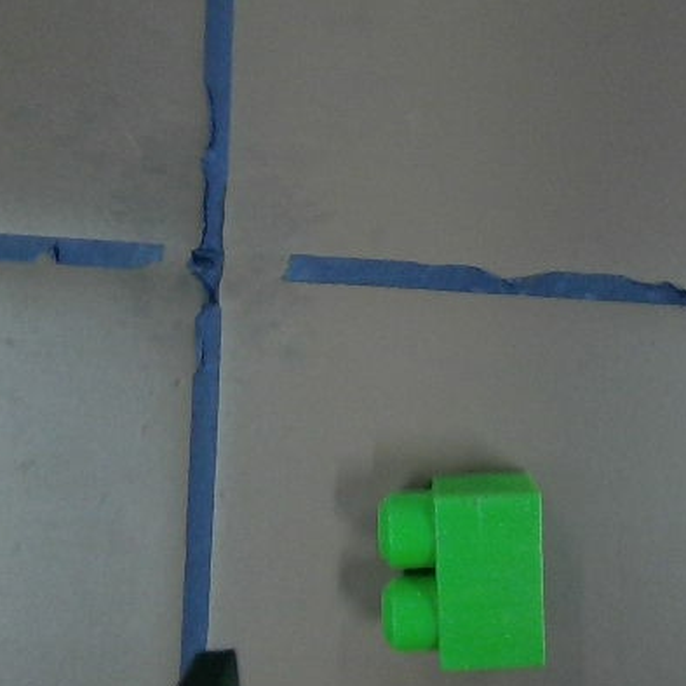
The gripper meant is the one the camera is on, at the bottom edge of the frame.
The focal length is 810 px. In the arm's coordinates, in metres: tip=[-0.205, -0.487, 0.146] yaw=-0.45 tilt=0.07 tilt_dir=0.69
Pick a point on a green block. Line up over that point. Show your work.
Green block: pixel (462, 538)
Spot straight below the gripper: (446, 524)
Offset right in the image ≈ 0.006 m
Offset up in the image ≈ -0.005 m
Image right, in the arm's axes = (cos(yaw), sin(yaw)) = (cos(-0.45), sin(-0.45)) = (0.900, -0.435)
Image up, in the arm's axes = (-sin(yaw), cos(yaw)) = (0.435, 0.900)
Move = offset right × image right + offset up × image up = 0.006 × (0.900, -0.435) + (-0.005) × (0.435, 0.900) = (0.003, -0.007) m
New position = tip + move = (-0.205, -0.487) + (0.003, -0.007) = (-0.202, -0.494) m
Distance to move = √(0.003² + (-0.007)²) = 0.008 m
Lined up already (within 0.02 m)? 0.008 < 0.02, so yes
